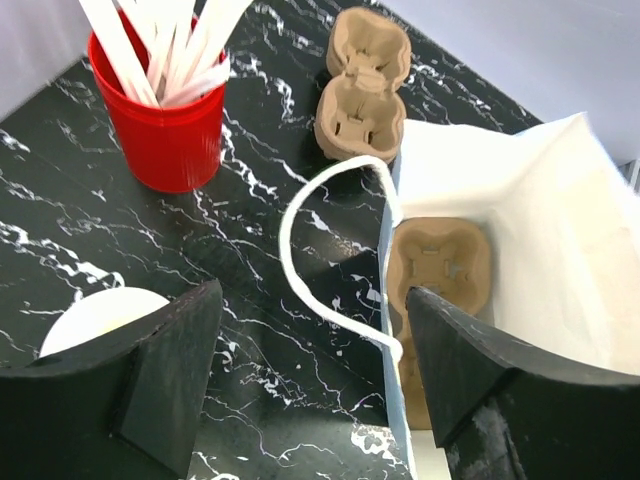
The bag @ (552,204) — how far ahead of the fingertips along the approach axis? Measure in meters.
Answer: 0.121 metres
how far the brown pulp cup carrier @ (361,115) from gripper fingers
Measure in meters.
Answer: 0.404 metres
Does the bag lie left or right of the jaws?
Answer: right
